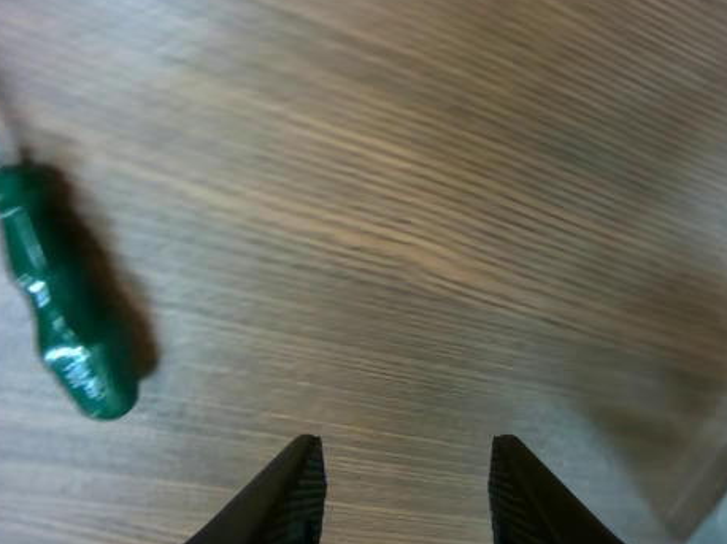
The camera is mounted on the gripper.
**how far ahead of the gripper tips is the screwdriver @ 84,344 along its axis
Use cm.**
4.4 centimeters in the pointing direction.

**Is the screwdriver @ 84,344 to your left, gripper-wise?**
Yes.

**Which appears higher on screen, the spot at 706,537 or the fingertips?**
In the image, the fingertips appear higher than the spot at 706,537.

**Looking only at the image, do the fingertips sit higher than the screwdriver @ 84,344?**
No.

